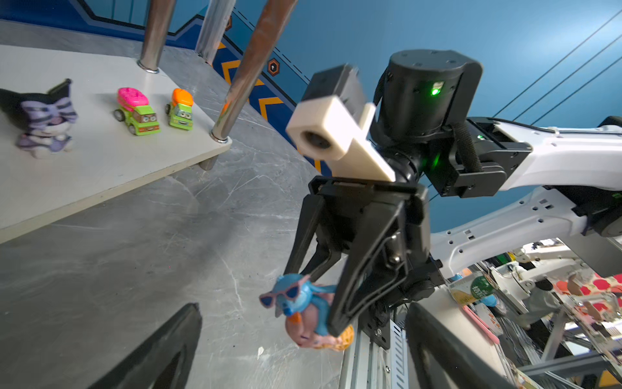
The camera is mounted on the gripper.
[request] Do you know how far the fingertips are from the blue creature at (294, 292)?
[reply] 3.4 centimetres
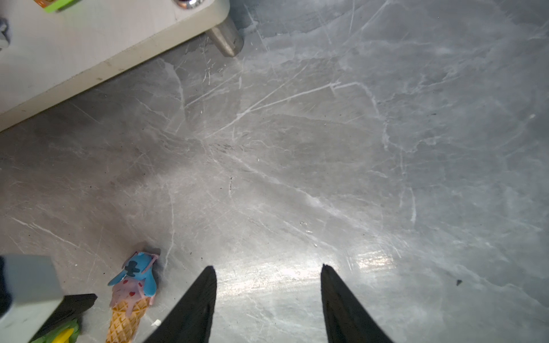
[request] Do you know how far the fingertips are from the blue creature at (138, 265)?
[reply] 17.1 centimetres
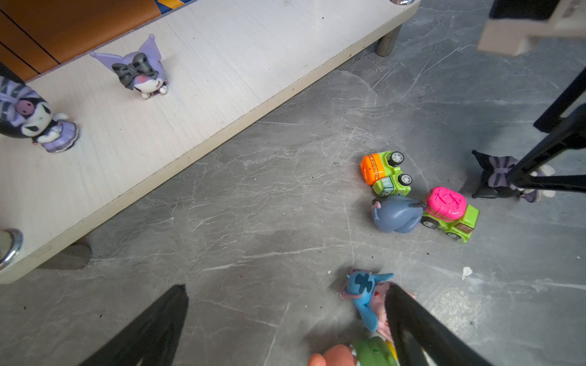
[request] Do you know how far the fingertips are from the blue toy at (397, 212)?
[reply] 13.7 centimetres
